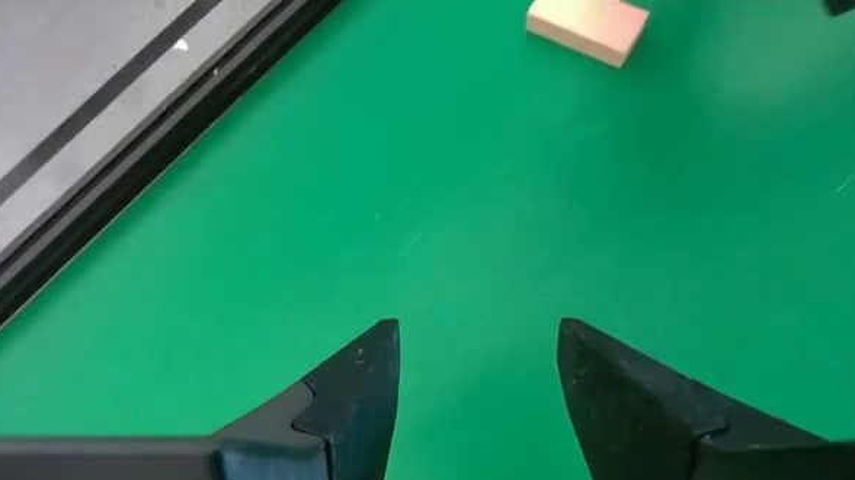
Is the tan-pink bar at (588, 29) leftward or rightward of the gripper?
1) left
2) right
2) right
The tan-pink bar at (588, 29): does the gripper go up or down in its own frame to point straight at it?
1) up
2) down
1) up
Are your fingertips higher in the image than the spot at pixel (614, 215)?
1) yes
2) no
2) no
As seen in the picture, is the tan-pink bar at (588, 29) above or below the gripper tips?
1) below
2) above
2) above
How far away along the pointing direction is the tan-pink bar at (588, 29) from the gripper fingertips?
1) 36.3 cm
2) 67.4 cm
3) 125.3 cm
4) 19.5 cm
4) 19.5 cm
